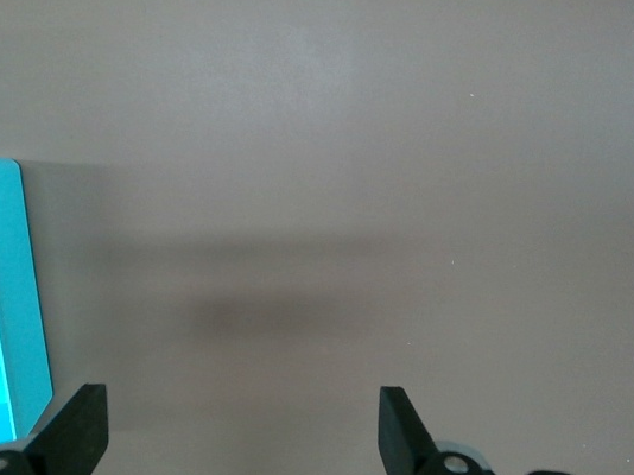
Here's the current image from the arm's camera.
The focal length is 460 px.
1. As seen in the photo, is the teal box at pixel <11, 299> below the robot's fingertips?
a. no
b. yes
a
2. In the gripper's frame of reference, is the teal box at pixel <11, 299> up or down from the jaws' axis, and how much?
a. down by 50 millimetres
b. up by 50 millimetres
a
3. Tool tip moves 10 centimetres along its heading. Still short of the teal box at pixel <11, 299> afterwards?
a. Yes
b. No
a
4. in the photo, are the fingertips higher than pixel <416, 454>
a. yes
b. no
a
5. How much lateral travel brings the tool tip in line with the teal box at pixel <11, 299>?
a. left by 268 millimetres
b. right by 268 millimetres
a
